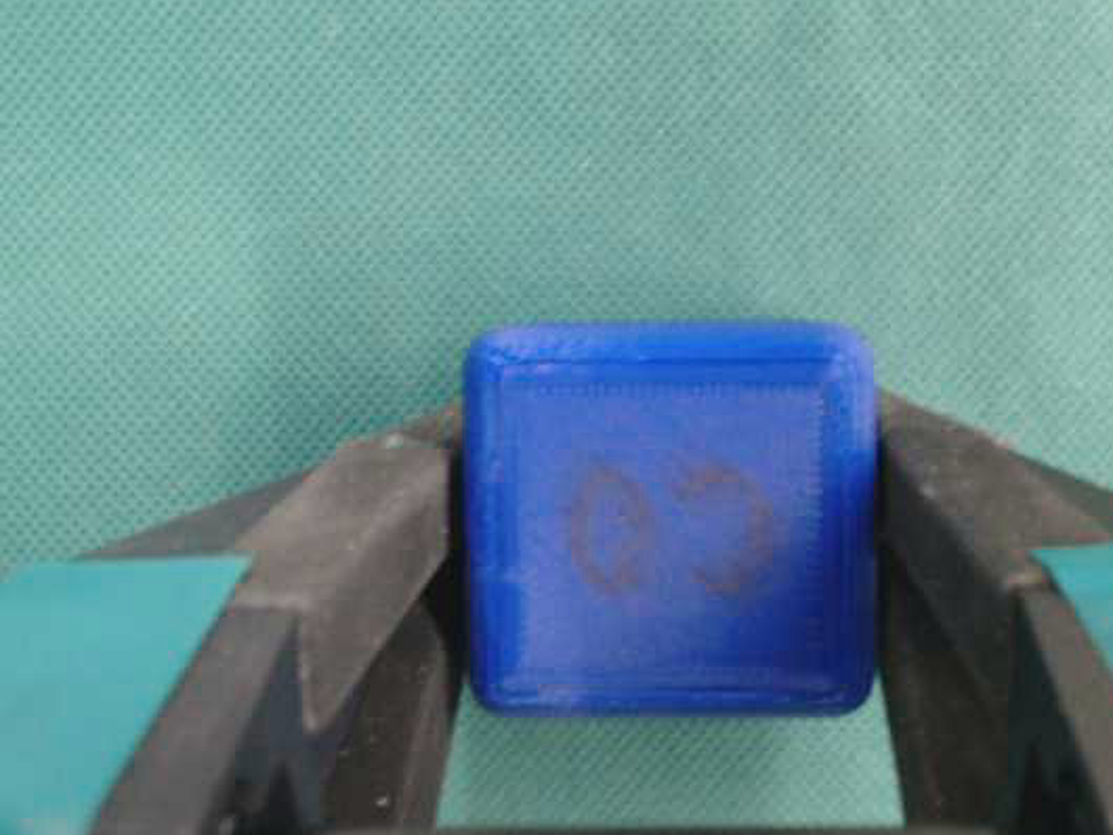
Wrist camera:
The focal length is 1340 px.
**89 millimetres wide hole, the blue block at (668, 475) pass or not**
yes

